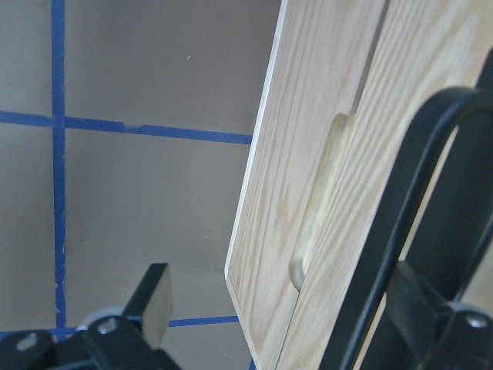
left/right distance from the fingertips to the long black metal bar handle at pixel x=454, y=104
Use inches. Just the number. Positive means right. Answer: +2.1
